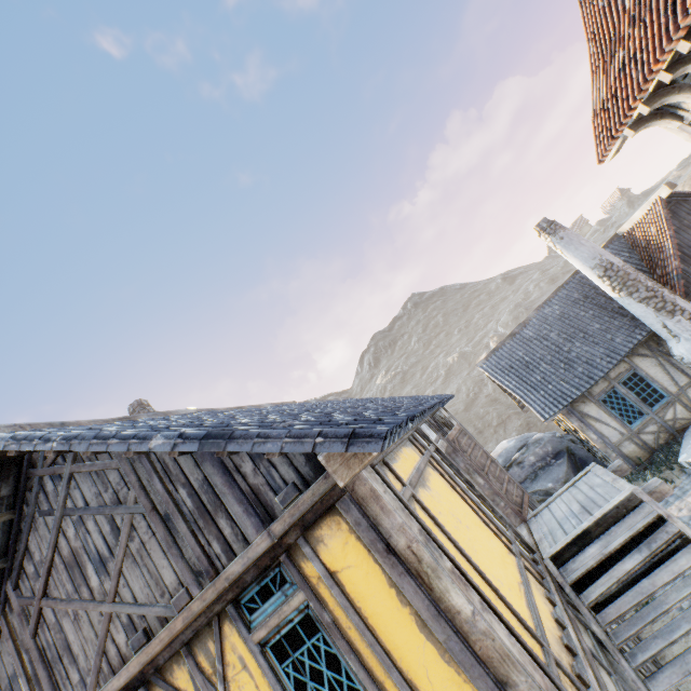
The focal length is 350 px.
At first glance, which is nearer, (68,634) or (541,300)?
(68,634)

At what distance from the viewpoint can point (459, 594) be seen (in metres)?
2.81

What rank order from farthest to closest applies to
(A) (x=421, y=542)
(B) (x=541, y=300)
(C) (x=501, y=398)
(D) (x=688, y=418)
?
(B) (x=541, y=300) > (C) (x=501, y=398) > (D) (x=688, y=418) > (A) (x=421, y=542)

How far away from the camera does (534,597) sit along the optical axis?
13.4ft

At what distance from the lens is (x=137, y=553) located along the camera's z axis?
3.55m

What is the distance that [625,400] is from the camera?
11.8 m

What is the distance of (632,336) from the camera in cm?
1171

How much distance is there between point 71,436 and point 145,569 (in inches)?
61.1

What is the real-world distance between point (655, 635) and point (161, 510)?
589 centimetres

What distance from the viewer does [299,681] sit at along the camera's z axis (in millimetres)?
3121

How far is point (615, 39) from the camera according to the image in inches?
218

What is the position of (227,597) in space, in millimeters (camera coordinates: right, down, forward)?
(-1163, 2480, 3398)

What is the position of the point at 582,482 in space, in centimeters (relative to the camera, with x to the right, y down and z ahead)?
(454, 262, 662)

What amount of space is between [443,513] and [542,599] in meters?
1.79

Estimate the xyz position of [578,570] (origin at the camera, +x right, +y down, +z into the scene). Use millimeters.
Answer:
(3386, 3276, 5027)

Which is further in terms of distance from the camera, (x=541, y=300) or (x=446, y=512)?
(x=541, y=300)

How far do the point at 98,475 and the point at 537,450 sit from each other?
15.0 metres

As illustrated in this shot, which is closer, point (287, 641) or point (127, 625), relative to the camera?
point (287, 641)

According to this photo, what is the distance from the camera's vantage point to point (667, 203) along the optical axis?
1133cm

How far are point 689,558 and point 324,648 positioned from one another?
182 inches

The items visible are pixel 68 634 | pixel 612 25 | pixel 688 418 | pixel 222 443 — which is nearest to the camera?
pixel 222 443

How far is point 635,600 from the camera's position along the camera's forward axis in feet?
14.4

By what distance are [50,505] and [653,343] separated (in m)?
16.0
